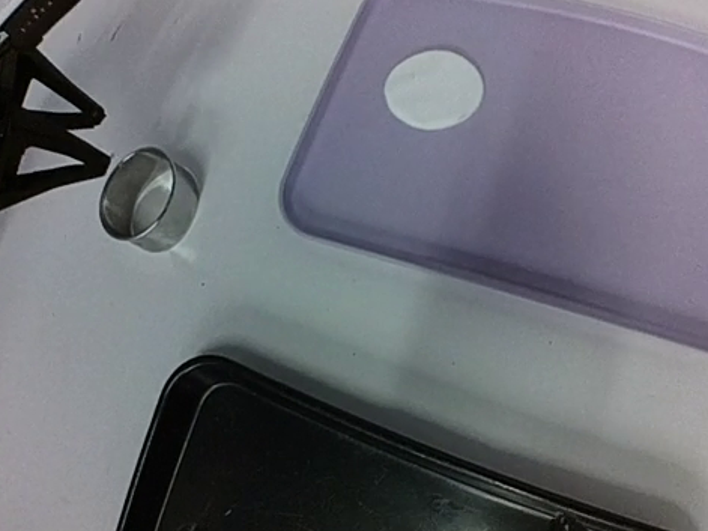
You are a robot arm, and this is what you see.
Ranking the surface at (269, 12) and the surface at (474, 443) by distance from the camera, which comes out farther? Probably the surface at (269, 12).
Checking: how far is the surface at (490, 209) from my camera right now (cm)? About 30.4 cm from the camera.
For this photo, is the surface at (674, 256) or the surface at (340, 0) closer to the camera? The surface at (674, 256) is closer to the camera.
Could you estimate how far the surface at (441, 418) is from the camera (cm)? The camera is 27.9 cm from the surface at (441, 418).
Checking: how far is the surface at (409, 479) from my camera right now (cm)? Estimated at 27.5 cm.
